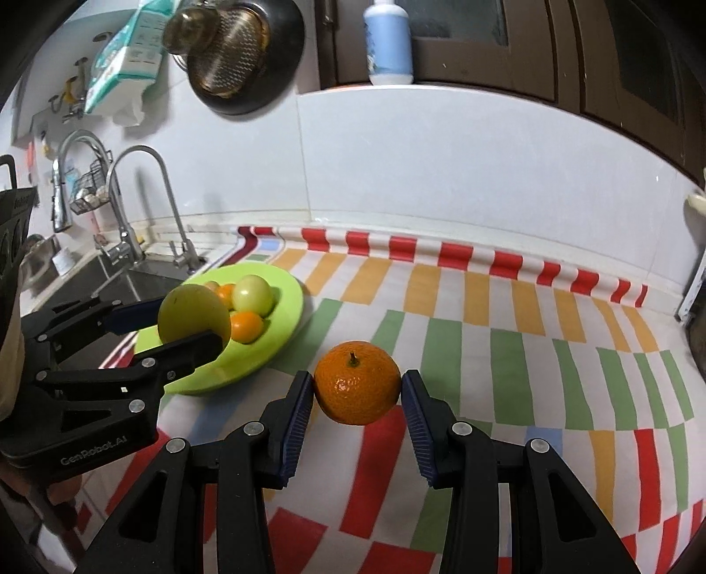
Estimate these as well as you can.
[request] Locate the striped tabletop with one point.
[reply] x=507, y=353
[request] What's the range from the camera to the spot at x=395, y=399?
[reply] 11.3cm
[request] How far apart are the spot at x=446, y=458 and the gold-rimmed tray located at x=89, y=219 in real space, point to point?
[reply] not in frame
[request] Let me know whether the spot at x=563, y=202 is farther from the camera than 44cm.
[reply] no
